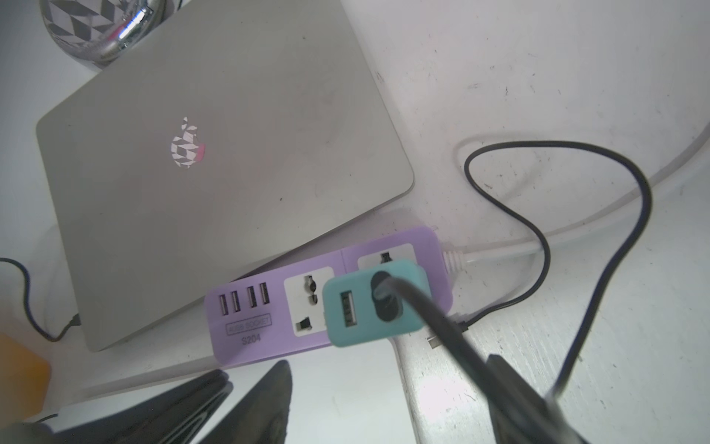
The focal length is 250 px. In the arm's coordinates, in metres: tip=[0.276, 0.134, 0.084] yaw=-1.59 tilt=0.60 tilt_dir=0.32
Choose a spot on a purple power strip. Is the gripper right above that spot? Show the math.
Purple power strip: at (264, 331)
Spot straight below the gripper: (387, 321)
Error right in the image: about -0.075 m
Error up in the image: about -0.004 m
Image right, in the arm's axes = (cos(yaw), sin(yaw)) = (cos(-1.59), sin(-1.59)) = (-0.019, -1.000)
Image up, in the arm's axes = (-sin(yaw), cos(yaw)) = (1.000, -0.019)
Move = error right * image right + error up * image up = -0.075 * (-0.019, -1.000) + (-0.004) * (1.000, -0.019) = (-0.003, 0.075) m
New position = tip + move = (0.276, 0.134) + (-0.003, 0.075) = (0.273, 0.209) m
Distance to move = sqrt((-0.003)^2 + 0.075^2) = 0.075 m
Lined up (within 0.02 m)? 0.075 >= 0.02, so no
